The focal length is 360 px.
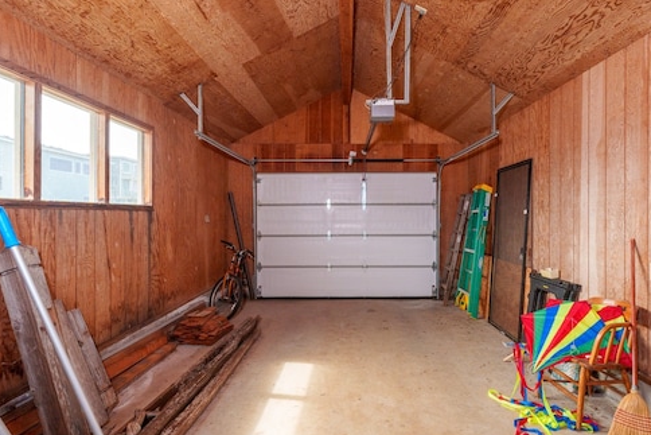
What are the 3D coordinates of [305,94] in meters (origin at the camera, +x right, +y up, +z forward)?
(-0.26, 1.80, 5.31)

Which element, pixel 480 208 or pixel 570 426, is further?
pixel 480 208

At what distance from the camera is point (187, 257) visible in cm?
441

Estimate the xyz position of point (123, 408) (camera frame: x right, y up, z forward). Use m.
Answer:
(-1.27, -1.22, 2.40)

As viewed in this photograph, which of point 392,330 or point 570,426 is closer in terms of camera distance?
point 570,426

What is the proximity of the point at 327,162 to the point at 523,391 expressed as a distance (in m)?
4.12

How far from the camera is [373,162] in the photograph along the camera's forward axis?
5.54m

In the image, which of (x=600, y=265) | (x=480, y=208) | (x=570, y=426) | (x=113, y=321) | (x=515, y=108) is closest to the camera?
(x=570, y=426)

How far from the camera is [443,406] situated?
89.9 inches

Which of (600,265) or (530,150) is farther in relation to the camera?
(530,150)

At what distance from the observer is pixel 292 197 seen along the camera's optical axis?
18.4ft

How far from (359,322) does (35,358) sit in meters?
3.01

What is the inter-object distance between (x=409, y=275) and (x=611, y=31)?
395 centimetres

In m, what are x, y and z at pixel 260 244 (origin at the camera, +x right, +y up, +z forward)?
(-0.98, -0.42, 5.65)

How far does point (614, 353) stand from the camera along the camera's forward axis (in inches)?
76.2

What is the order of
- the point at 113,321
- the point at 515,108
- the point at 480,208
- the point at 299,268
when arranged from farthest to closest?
1. the point at 299,268
2. the point at 480,208
3. the point at 515,108
4. the point at 113,321

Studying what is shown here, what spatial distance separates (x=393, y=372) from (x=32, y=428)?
7.31 feet

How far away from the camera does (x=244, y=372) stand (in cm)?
292

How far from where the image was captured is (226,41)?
321cm

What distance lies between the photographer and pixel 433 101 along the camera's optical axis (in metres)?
4.51

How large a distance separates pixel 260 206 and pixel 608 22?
15.3 ft

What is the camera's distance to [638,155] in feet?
6.84

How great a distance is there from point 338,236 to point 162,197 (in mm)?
2559
